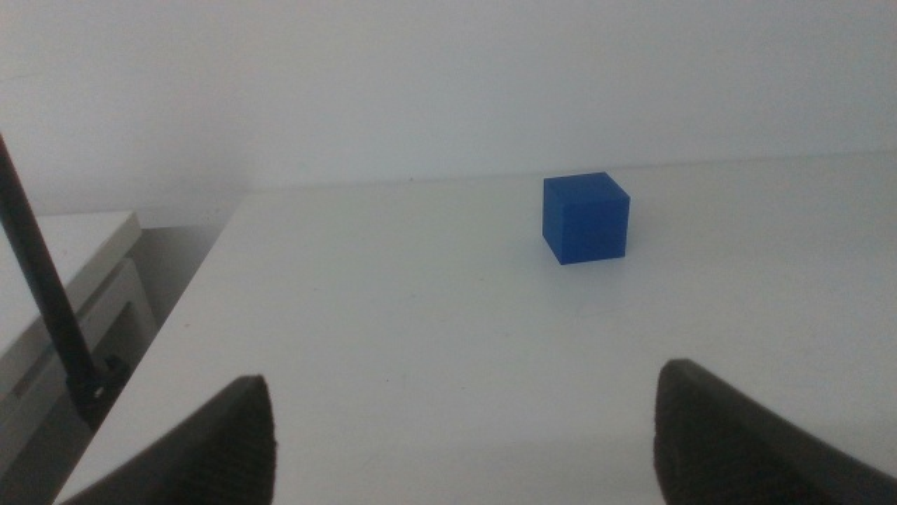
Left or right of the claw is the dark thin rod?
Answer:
left
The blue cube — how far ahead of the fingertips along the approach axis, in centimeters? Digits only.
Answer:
34
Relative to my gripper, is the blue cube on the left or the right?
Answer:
right
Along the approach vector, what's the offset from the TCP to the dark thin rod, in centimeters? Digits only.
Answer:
31
